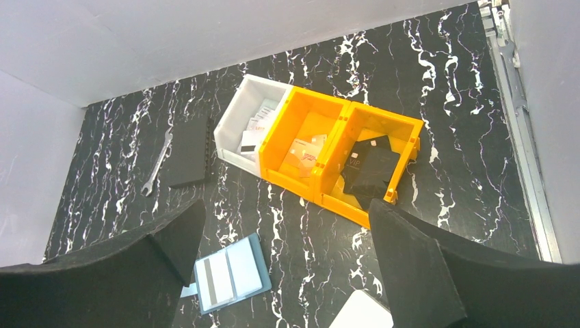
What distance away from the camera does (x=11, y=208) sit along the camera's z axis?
2.625 feet

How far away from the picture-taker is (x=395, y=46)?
0.59 m

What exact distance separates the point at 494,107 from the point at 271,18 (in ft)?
1.49

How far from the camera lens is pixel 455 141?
0.49 metres

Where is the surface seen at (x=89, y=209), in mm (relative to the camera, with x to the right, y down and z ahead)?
(-540, 114, 791)

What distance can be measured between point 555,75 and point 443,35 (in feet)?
0.74

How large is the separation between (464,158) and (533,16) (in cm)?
22.3

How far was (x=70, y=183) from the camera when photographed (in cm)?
86.2

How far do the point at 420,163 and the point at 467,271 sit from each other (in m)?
0.47

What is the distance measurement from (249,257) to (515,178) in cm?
45.1

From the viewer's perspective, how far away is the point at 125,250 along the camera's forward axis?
0.09m

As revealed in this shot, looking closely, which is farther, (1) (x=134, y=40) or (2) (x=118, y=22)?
(1) (x=134, y=40)

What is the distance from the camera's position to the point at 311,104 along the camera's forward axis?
575mm

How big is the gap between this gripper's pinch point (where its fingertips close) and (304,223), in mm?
406

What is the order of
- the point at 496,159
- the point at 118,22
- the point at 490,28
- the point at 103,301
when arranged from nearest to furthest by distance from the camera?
the point at 103,301
the point at 496,159
the point at 490,28
the point at 118,22

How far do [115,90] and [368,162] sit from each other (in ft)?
2.60

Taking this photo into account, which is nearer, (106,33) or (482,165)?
(482,165)

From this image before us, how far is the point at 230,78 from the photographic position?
0.74 m

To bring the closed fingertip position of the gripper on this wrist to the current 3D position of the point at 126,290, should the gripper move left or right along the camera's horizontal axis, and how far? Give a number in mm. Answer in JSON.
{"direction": "left", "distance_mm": 39}

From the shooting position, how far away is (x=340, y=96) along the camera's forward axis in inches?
23.69

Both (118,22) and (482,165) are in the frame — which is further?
(118,22)

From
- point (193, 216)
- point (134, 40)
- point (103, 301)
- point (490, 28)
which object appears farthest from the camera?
point (134, 40)

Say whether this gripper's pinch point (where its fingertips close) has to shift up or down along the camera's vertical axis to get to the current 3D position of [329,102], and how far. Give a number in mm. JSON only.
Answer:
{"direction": "up", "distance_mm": 134}

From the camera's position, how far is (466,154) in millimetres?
476

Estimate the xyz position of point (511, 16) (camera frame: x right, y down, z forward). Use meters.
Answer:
(0.392, -0.267, 0.520)

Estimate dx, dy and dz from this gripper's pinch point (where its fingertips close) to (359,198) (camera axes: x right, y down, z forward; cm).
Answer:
(12.1, 3.5, 36.2)

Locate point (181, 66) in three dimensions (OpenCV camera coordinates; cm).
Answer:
(-28.7, -26.5, 77.7)
